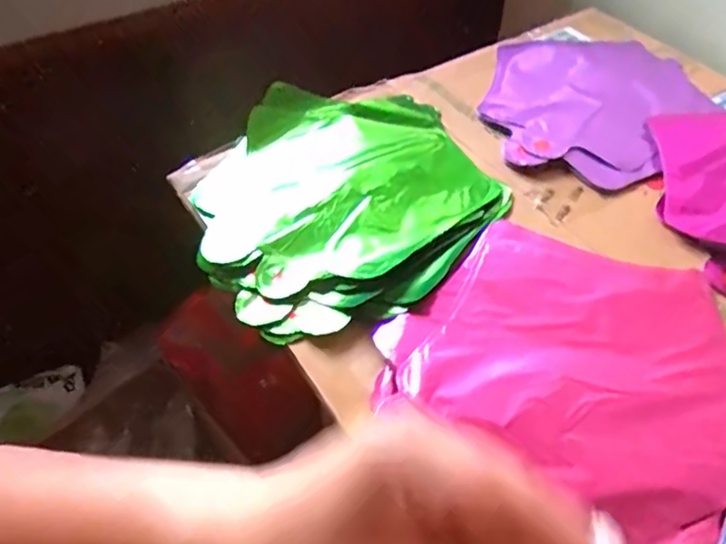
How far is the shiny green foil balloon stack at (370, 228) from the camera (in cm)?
50.7
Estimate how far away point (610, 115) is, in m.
0.599
